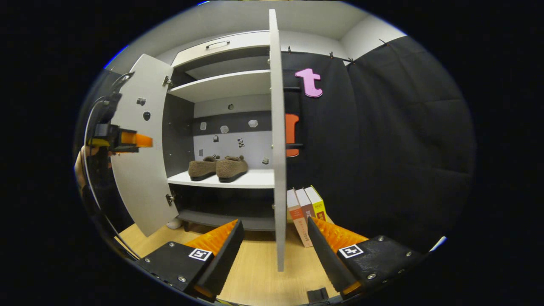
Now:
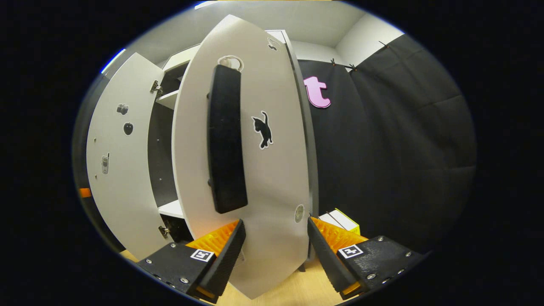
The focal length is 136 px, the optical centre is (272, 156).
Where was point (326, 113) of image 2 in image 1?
[317, 102]
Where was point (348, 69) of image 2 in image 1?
[346, 63]
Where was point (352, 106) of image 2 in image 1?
[343, 97]
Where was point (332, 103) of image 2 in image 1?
[324, 93]
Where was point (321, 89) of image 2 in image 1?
[315, 80]
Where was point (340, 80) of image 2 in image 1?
[336, 72]
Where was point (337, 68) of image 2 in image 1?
[334, 61]
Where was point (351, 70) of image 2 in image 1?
[349, 63]
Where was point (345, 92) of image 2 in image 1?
[339, 84]
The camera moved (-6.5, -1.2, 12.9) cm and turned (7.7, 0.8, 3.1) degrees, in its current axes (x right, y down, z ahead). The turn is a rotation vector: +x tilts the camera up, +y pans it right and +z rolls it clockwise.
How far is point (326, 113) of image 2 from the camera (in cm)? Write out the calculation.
Same point in image 1: (317, 102)
Lens distortion: too large to triangulate
Depth by eye ≈ 78.7 cm
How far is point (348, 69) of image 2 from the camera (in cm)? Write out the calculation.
Same point in image 1: (346, 63)
Lens distortion: too large to triangulate
Depth by eye ≈ 92.1 cm
